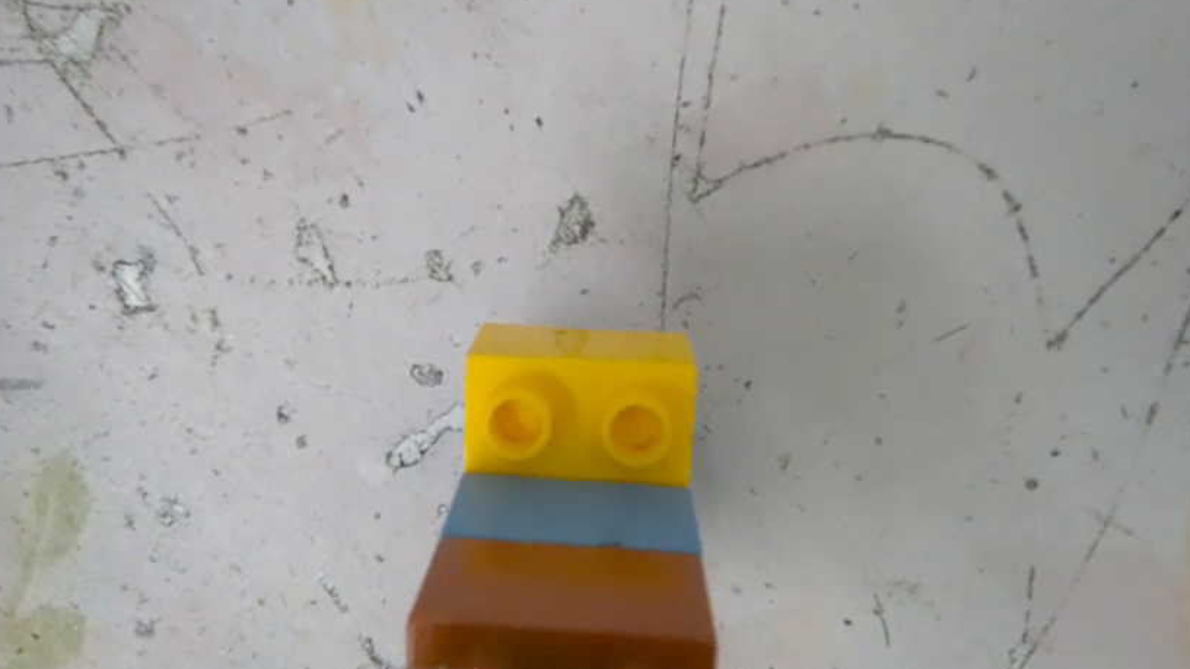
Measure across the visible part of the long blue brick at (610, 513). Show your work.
Real size ≈ 3.1 cm
Edge pixels: (453, 503), (696, 520)
Size in the image = √((696 - 453)² + (520 - 503)²) = 244 px
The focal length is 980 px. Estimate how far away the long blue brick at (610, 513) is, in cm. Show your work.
Distance = focal length × real size / size in the image = 980 × 3.1 / 244 = 12.5 cm
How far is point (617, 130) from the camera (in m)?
0.18
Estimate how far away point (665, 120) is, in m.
0.18
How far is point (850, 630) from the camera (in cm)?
19.9
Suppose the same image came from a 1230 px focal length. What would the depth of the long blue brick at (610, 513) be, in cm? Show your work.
Distance = focal length × real size / size in the image = 1230 × 3.1 / 244 = 15.6 cm
